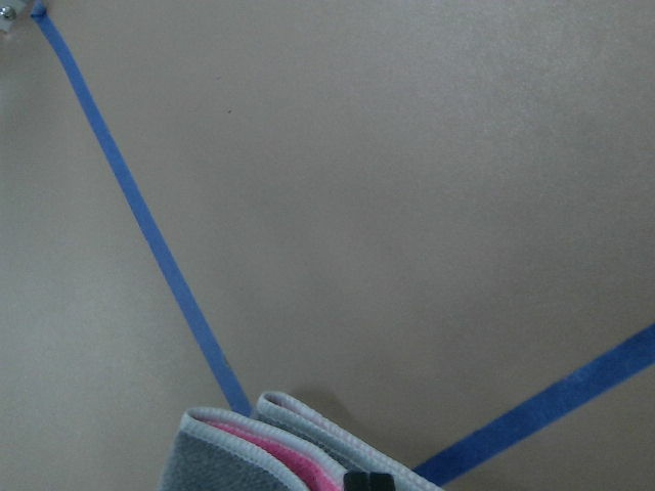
1. ok so the spot at pixel <174, 68> and the spot at pixel <608, 114>, which one is further away from the camera in this shot
a. the spot at pixel <608, 114>
b. the spot at pixel <174, 68>
b
2. Can you tell if the spot at pixel <245, 21> is closer to the camera than the spot at pixel <463, 414>?
a. No
b. Yes
a
3. Can you estimate how far the spot at pixel <608, 114> is from the spot at pixel <490, 275>?
a. 6.9cm
b. 10.0cm
c. 4.7cm
d. 3.2cm
a
4. From this vantage point, how far off is the spot at pixel <490, 275>?
a. 17.4cm
b. 31.0cm
a
